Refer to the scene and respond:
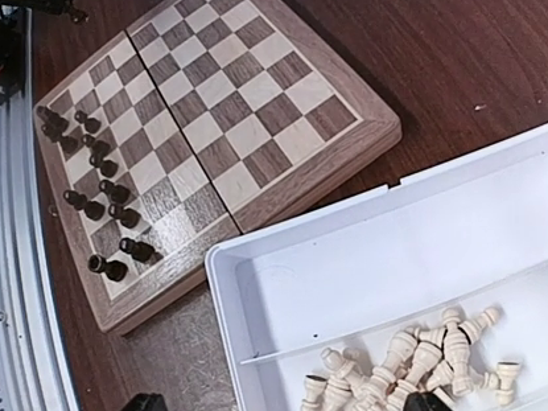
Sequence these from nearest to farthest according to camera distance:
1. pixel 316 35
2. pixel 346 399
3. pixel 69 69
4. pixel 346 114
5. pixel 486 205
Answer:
1. pixel 346 399
2. pixel 486 205
3. pixel 346 114
4. pixel 316 35
5. pixel 69 69

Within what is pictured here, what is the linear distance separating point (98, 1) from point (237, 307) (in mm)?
462

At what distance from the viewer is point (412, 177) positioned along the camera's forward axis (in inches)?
11.10

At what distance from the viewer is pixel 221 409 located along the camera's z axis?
12.20 inches

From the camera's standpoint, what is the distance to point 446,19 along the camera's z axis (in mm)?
360

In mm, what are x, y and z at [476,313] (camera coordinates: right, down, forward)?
(135, 74, 275)

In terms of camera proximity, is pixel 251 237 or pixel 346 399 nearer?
pixel 346 399

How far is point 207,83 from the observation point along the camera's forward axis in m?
0.383

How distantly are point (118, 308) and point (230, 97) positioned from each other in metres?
0.197

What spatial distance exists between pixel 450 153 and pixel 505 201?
0.056 m

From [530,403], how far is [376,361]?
0.107 m

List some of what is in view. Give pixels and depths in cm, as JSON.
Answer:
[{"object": "white tray", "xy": [417, 250], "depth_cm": 30.2}]

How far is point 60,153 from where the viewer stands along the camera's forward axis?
1.368 feet

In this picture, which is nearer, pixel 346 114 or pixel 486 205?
pixel 486 205

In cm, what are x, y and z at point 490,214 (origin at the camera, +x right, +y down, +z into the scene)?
(15.3, 0.8, 29.3)

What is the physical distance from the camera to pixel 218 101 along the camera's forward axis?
1.224ft

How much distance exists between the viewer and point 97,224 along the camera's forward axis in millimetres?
370

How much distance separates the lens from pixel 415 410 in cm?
9.2
